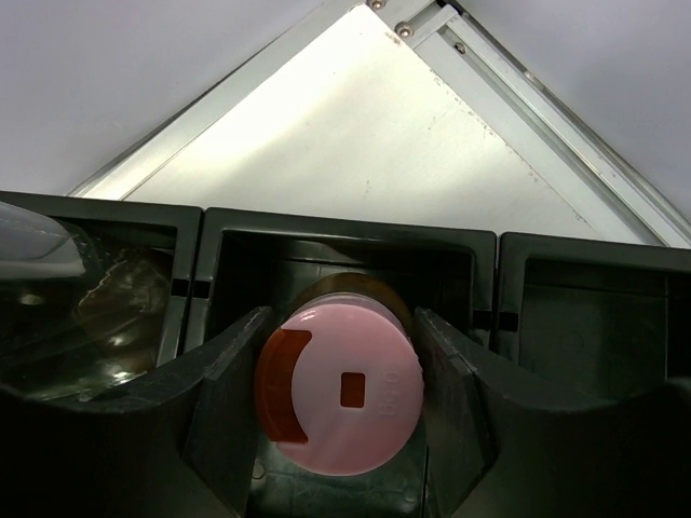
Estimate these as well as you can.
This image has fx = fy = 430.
Let me know the depth of the tray at column 561, row 313. Use a full sentence. The depth of the tray at column 561, row 313 is 23.3 cm.
Let me know the depth of the spot at pixel column 571, row 149. Use a full sentence. The depth of the spot at pixel column 571, row 149 is 26.6 cm.
Let me know the depth of the spot at pixel column 242, row 445. Use a full sentence. The depth of the spot at pixel column 242, row 445 is 10.7 cm.
